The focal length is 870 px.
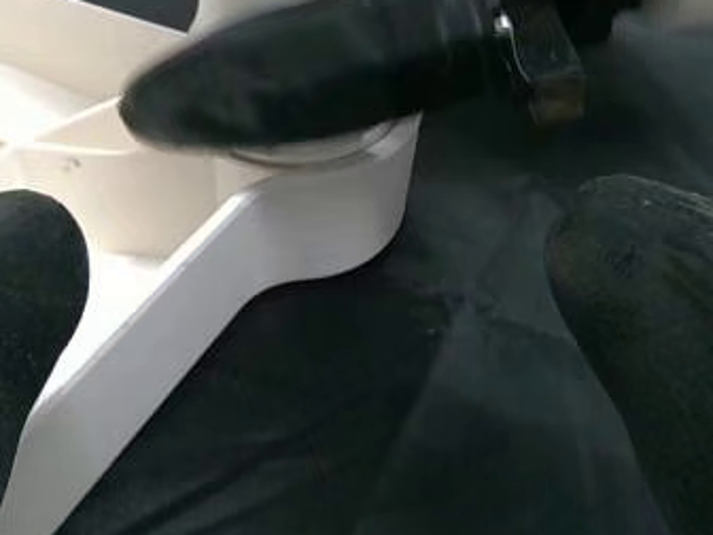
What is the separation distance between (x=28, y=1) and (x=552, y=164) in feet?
0.452

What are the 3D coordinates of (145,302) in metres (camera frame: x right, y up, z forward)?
(-0.035, -0.006, 0.142)

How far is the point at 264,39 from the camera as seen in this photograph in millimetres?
142

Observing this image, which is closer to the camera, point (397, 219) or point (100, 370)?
point (100, 370)

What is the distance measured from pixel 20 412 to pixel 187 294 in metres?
0.076

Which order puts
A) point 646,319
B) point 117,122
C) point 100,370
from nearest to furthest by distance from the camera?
point 646,319 → point 100,370 → point 117,122

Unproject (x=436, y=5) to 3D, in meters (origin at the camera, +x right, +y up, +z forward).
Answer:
(0.013, 0.043, 0.140)

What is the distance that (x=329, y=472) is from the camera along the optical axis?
0.162 meters

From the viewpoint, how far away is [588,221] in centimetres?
9.5

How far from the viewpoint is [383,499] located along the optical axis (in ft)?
0.520

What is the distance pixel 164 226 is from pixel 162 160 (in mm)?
17

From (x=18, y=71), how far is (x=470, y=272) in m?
0.127

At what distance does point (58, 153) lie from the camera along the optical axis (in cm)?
17.0

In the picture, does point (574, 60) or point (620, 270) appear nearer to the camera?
point (620, 270)

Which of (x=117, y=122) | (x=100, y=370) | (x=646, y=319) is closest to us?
(x=646, y=319)

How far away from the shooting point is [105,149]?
0.175 meters

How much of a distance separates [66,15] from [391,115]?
0.317 feet

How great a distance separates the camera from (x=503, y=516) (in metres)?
0.157

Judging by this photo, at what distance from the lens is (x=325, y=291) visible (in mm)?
192

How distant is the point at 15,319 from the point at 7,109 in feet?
0.483

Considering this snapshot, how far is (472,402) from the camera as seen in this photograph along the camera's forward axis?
17.3 cm

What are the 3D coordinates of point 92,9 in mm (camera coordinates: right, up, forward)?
(-62, 61, 192)
